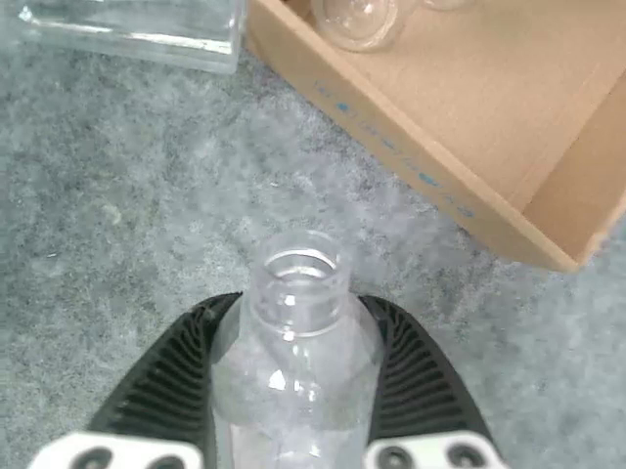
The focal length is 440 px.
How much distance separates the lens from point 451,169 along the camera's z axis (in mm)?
156

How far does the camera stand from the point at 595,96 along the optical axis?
0.743 feet

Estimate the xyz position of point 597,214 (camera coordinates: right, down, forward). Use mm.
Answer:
(113, -9, 183)

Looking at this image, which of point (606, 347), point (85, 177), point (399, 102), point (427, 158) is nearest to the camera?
point (427, 158)

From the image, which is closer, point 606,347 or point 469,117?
point 469,117

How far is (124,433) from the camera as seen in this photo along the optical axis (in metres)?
0.073

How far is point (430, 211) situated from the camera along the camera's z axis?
0.216 m

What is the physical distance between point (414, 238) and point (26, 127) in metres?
0.175

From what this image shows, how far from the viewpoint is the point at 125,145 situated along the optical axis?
187mm

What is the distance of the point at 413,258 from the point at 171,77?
0.450ft

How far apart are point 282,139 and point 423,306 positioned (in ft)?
0.350

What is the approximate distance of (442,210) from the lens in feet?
0.699

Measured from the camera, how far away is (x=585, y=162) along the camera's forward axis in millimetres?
209

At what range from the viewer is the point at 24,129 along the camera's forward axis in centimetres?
17.9

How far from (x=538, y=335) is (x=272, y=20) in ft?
0.662

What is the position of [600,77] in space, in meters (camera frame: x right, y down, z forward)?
(0.142, -0.081, 0.226)

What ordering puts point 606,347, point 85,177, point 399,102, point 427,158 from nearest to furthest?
point 427,158, point 85,177, point 399,102, point 606,347

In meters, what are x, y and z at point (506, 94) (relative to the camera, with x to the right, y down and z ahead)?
(0.090, -0.069, 0.217)

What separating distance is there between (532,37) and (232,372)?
213 mm

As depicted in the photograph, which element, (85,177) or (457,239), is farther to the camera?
(457,239)

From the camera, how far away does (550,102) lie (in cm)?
22.2

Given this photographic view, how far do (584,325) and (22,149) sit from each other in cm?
28.3
